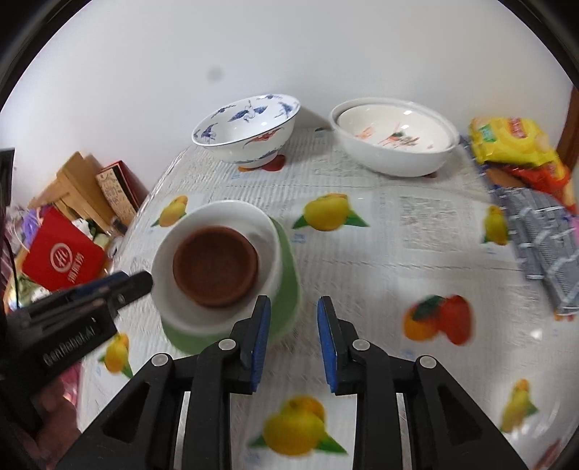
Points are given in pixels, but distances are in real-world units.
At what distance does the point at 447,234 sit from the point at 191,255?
279 millimetres

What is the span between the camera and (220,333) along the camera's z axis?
14.3 cm

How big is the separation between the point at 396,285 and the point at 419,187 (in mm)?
154

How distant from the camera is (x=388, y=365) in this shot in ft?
0.206

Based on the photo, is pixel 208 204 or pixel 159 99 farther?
pixel 159 99

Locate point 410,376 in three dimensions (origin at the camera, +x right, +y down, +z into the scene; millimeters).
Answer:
(40, 45, 60)

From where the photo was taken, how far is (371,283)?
212mm

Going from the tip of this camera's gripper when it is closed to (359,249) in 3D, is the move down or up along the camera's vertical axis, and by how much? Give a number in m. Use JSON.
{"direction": "up", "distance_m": 0.034}

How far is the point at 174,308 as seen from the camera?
16.0 centimetres

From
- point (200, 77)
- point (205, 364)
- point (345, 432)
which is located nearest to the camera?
point (205, 364)

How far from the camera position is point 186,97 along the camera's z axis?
364mm

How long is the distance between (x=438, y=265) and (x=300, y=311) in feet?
0.514

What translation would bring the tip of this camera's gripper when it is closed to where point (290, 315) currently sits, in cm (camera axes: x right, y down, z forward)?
(-0.4, 1.7, 4.1)

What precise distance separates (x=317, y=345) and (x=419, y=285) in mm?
119

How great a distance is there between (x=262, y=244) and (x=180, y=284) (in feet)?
0.253

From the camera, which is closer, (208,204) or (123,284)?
(123,284)

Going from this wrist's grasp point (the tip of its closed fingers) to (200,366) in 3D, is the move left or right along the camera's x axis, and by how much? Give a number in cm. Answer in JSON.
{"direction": "left", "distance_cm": 3.2}

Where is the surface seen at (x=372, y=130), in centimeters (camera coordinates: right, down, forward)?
(13.6, -20.3, 33.5)

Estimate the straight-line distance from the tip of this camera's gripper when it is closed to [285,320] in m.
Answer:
0.046

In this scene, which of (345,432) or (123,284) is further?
(345,432)

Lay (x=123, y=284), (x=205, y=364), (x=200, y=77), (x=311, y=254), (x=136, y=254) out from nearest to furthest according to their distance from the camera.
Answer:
(x=205, y=364) < (x=123, y=284) < (x=311, y=254) < (x=136, y=254) < (x=200, y=77)

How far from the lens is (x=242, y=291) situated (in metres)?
0.169

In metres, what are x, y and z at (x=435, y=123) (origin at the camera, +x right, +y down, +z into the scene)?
(0.232, -0.203, 0.270)

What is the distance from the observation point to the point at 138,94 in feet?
1.122

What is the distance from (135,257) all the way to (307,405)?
318 millimetres

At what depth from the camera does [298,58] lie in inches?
11.41

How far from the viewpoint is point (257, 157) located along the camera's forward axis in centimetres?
30.8
